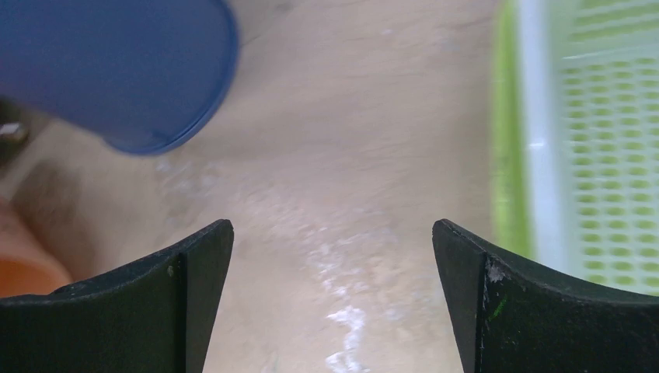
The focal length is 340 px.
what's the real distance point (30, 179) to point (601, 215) 68 centimeters
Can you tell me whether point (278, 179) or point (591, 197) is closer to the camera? point (591, 197)
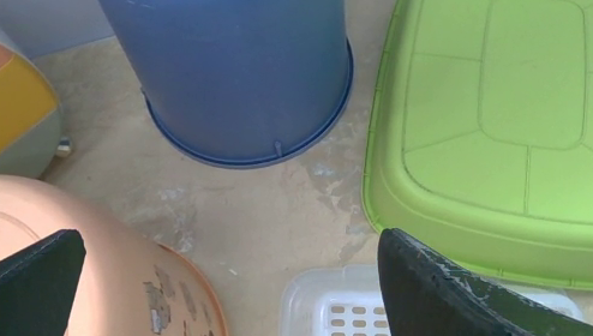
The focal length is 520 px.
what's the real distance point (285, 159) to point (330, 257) 11 centimeters
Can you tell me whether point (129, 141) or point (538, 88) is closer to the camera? point (538, 88)
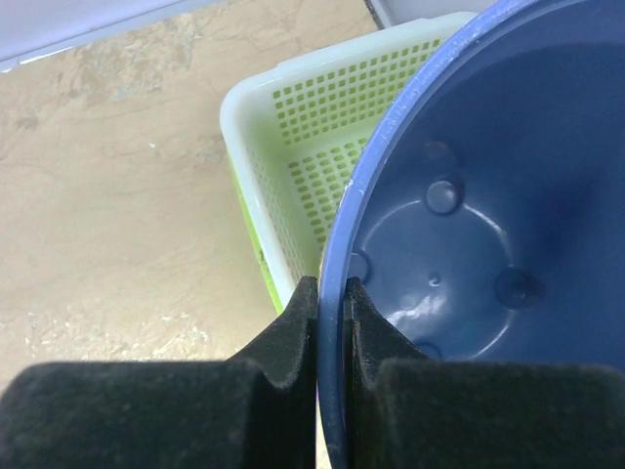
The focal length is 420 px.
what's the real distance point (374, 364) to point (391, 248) 15 centimeters
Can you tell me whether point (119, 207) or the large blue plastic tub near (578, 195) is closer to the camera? the large blue plastic tub near (578, 195)
